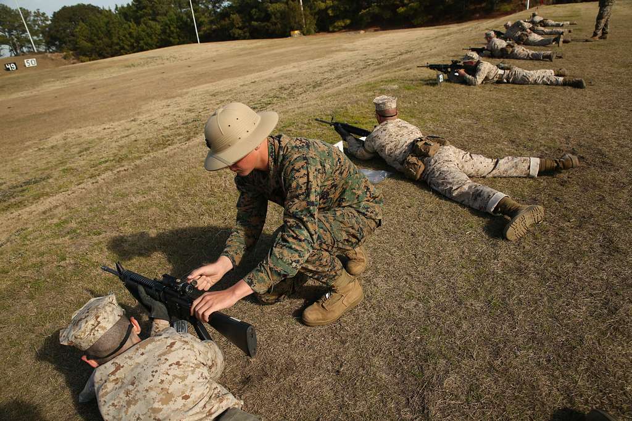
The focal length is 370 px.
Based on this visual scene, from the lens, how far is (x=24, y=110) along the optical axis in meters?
19.0

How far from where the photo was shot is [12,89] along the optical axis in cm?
2847

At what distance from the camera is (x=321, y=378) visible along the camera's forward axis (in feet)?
9.22

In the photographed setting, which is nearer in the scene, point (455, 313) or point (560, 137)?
point (455, 313)

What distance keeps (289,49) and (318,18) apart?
26.5 meters

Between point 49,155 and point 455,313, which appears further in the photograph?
point 49,155

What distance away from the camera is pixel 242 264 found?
14.1 feet

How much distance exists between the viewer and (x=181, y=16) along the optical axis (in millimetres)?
67125

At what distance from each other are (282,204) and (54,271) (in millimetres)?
3433

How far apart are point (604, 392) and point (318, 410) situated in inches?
73.9

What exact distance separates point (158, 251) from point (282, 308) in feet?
6.93

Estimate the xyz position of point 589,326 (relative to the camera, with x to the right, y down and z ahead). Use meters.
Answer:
(2.12, 0.90, 2.85)

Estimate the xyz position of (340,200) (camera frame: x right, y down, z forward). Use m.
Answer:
(0.24, -0.10, 3.50)

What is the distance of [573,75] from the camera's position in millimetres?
10836

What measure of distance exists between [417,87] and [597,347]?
31.2 feet

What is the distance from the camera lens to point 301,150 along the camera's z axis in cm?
289

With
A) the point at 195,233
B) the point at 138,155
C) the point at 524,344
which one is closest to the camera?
the point at 524,344

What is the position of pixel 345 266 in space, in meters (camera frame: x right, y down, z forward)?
(0.31, 0.59, 3.88)

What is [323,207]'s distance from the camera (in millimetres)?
3395

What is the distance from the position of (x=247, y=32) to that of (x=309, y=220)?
66.5m

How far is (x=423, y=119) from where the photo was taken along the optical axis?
8297 mm

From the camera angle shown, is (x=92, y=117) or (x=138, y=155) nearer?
(x=138, y=155)

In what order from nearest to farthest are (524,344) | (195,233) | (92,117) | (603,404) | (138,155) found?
1. (603,404)
2. (524,344)
3. (195,233)
4. (138,155)
5. (92,117)
